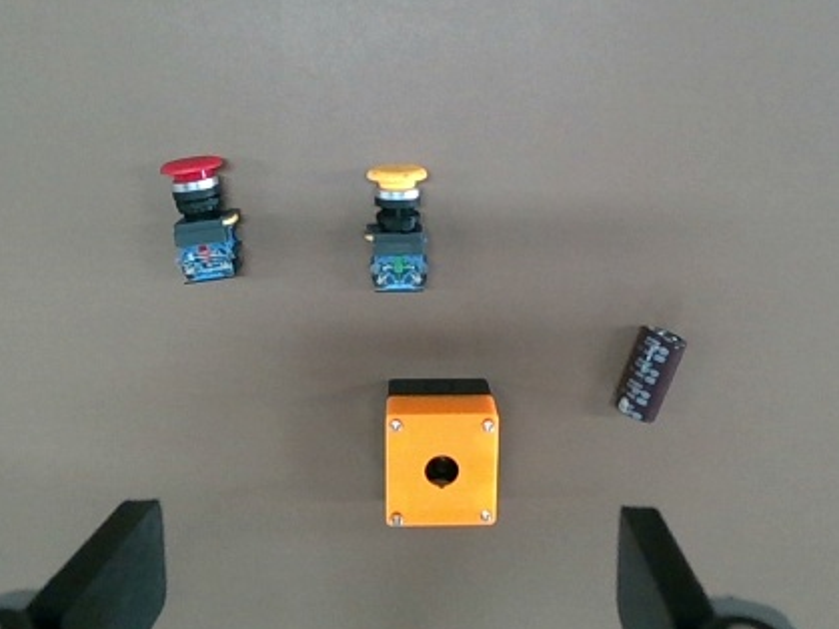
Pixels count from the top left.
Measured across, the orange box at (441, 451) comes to 7.3 cm.
